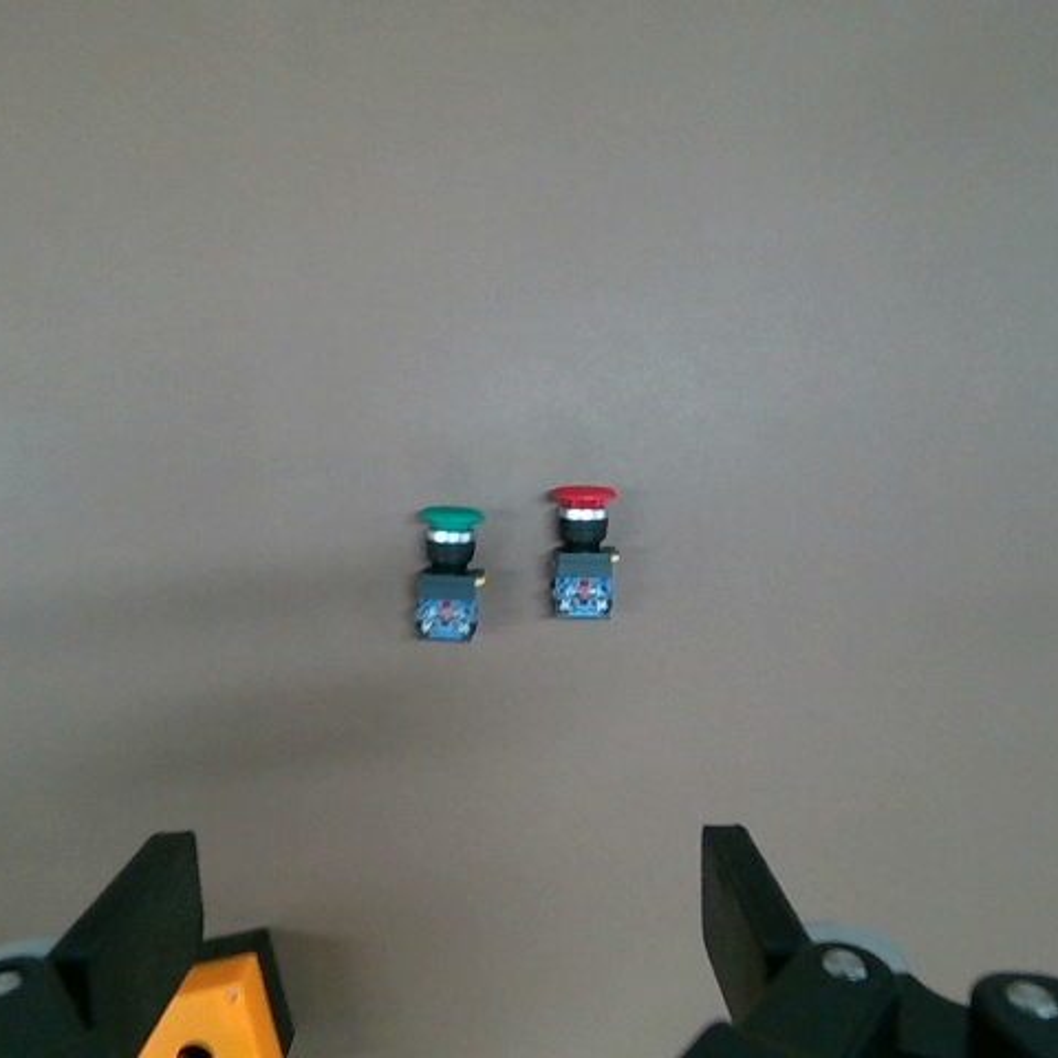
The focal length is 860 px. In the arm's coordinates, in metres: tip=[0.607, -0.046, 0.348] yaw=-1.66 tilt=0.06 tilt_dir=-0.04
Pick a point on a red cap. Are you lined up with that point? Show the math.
Red cap: pixel (583, 497)
Spot straight below the gripper: (486, 594)
Offset right in the image: about 0.057 m
Offset up in the image: about 0.060 m
Image right, in the arm's axes = (cos(yaw), sin(yaw)) = (cos(-1.66), sin(-1.66)) = (-0.089, -0.996)
Image up, in the arm's axes = (-sin(yaw), cos(yaw)) = (0.996, -0.089)
Move = offset right * image right + offset up * image up = 0.057 * (-0.089, -0.996) + 0.060 * (0.996, -0.089) = (0.055, -0.062) m
New position = tip + move = (0.607, -0.046) + (0.055, -0.062) = (0.662, -0.108) m
Length of the move = sqrt(0.055^2 + (-0.062)^2) = 0.083 m
Lined up (within 0.02 m)? 0.083 >= 0.02, so no
